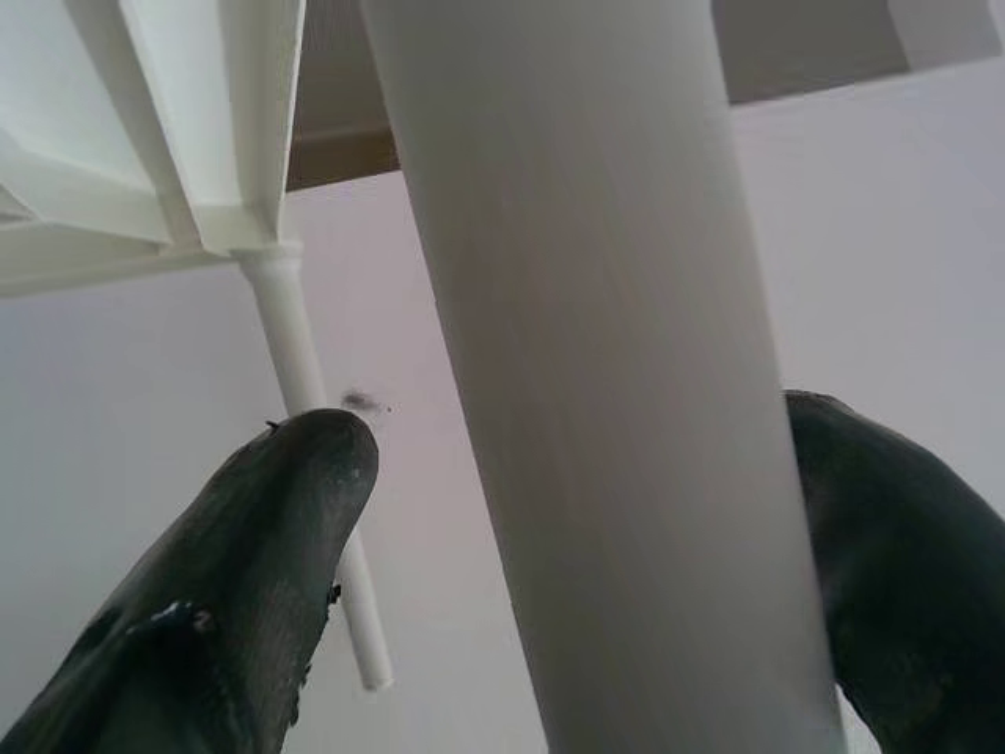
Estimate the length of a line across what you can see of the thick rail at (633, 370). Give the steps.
Real size: about 3.5 cm
Endpoints: (462, 404), (772, 344)
Size in the image = sqrt((772 - 462)^2 + (404 - 344)^2) = 316 px
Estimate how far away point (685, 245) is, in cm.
6.3
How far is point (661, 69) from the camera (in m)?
0.061
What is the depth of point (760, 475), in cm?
6.6
